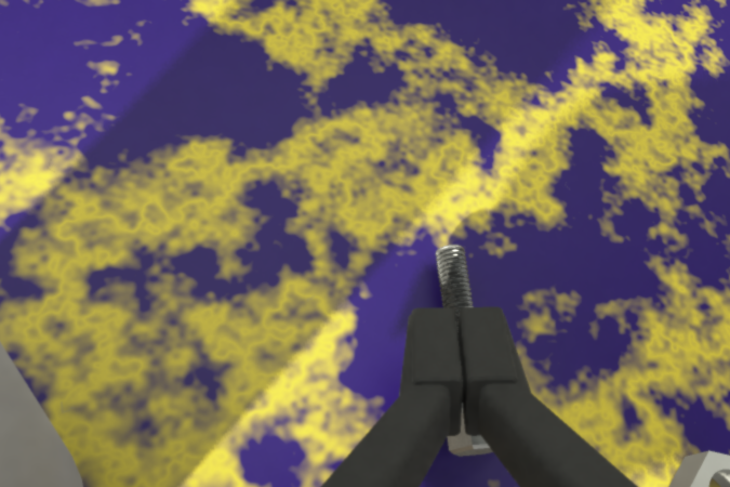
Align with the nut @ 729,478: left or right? Right, judging by the image.
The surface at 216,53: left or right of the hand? From what I can see, left.
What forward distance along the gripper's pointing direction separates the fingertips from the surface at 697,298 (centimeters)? 4.0 centimeters ahead.
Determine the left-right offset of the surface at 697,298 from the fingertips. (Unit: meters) About 0.075 meters to the right, I think.
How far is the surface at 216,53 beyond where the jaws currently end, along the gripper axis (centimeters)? Something like 7.8 centimeters.
